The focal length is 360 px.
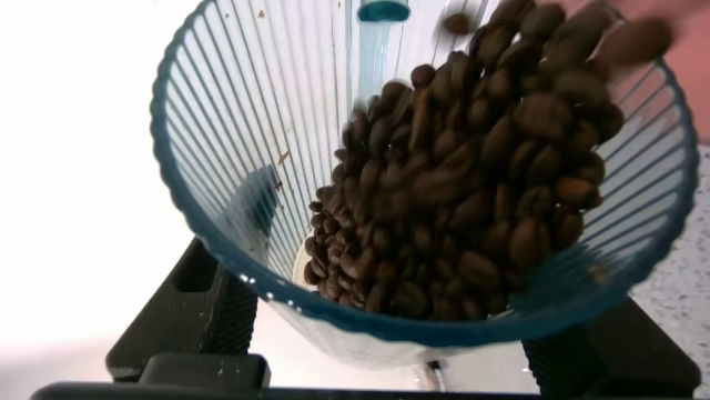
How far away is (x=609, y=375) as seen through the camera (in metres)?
0.066

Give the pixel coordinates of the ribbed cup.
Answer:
(277, 145)

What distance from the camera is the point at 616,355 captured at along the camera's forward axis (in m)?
0.069

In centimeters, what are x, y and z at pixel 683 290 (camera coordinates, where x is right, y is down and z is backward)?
(17.4, 4.8, -18.4)

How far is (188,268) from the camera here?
0.272 feet

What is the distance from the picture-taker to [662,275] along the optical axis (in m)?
0.194

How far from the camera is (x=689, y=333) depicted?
18.8cm

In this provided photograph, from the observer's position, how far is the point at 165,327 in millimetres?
71

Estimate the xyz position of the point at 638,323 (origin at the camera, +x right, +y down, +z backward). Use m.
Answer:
(0.061, 0.026, -0.074)

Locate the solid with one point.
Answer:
[466, 190]

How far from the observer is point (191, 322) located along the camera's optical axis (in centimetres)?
7.2

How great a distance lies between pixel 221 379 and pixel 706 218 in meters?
0.214

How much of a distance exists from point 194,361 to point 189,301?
1.7 centimetres

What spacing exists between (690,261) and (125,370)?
23.8 cm

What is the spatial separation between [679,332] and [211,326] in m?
0.246

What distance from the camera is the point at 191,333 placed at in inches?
2.76
